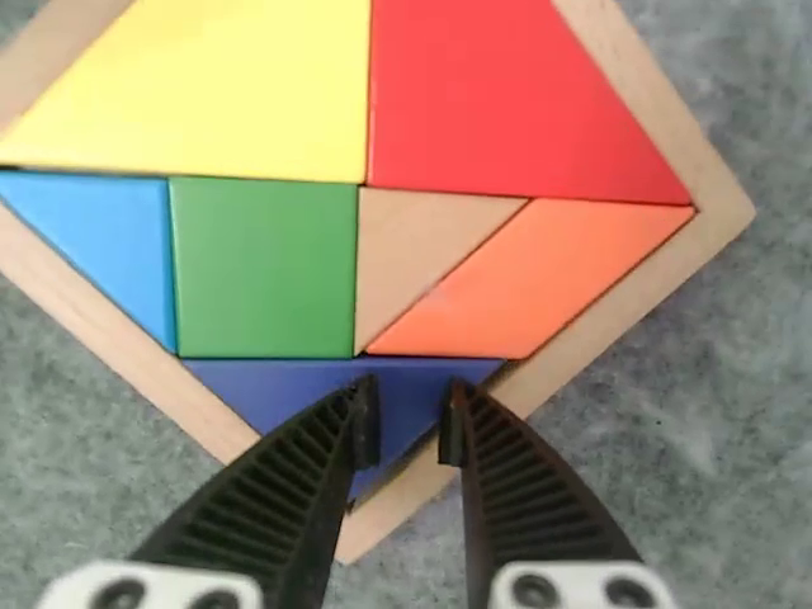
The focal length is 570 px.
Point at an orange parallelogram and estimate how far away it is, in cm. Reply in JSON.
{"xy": [533, 278], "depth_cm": 11.8}
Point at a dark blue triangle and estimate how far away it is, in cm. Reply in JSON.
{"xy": [273, 383], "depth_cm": 11.8}
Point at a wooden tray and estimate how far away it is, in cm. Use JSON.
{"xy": [596, 317], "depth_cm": 12.2}
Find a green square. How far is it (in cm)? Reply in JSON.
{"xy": [260, 267], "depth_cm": 11.2}
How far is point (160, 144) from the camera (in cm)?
10.4
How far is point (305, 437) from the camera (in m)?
0.103
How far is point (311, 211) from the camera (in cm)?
11.0
